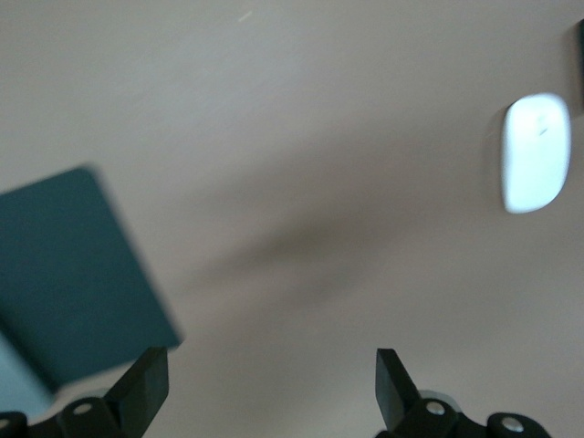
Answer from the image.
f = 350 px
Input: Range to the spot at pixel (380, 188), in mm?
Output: 354
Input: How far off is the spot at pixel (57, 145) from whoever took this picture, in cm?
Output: 31.4
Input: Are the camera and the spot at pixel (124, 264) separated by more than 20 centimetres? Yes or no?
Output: yes
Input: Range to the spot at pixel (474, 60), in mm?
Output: 326
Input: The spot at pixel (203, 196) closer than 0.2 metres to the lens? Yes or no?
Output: no
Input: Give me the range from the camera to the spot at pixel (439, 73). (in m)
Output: 0.327
